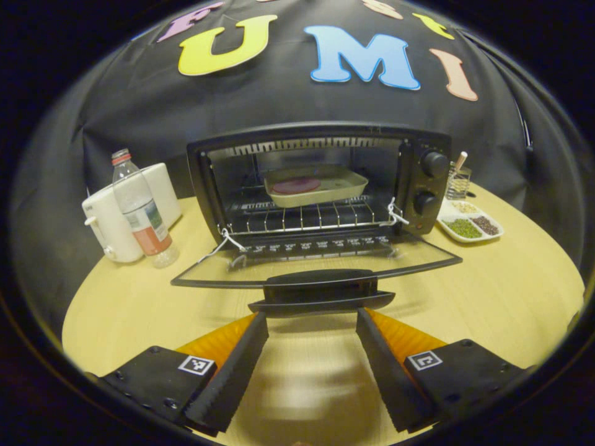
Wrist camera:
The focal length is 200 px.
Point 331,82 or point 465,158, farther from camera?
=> It's point 331,82.
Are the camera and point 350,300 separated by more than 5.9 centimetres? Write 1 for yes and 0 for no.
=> 1
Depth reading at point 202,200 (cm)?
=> About 25.3 centimetres from the camera.
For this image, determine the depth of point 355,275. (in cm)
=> About 14.5 centimetres.
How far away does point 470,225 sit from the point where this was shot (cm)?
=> Estimated at 28.4 centimetres.
